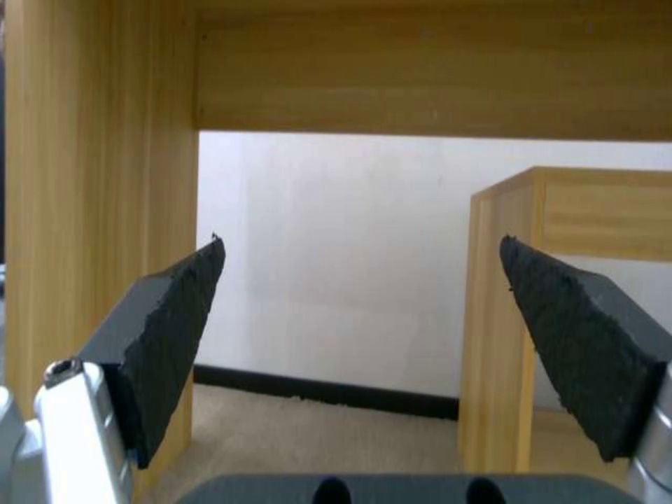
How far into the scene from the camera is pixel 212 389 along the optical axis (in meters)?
1.107

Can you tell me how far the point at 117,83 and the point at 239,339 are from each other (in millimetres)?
686

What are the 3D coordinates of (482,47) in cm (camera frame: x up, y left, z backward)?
(30.8, -29.2, -67.6)

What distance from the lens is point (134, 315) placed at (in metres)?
0.083

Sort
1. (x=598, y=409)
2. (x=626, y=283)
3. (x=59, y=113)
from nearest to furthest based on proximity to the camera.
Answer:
(x=598, y=409), (x=59, y=113), (x=626, y=283)

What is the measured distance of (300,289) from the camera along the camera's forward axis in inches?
41.64

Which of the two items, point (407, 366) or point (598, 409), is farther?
point (407, 366)

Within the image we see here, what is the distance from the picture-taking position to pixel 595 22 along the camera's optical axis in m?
0.638

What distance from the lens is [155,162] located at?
68.9 cm

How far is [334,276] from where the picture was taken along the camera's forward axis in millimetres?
1036

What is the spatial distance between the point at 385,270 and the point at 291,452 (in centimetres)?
45.3

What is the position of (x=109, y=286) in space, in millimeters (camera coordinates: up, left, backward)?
(-46, 407, -602)

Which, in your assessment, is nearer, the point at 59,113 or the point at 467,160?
the point at 59,113

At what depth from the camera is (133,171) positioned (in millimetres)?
630

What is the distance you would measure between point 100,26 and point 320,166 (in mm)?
601

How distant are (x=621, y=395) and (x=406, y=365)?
0.968m

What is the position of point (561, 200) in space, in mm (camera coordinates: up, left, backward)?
(52, -300, -450)

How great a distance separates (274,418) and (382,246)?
495 millimetres

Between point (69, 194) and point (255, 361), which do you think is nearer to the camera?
point (69, 194)

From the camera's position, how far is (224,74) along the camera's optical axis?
0.774 meters

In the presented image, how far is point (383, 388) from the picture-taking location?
3.356 feet

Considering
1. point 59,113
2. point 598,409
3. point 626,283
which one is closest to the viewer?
point 598,409

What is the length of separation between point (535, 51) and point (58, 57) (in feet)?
2.647
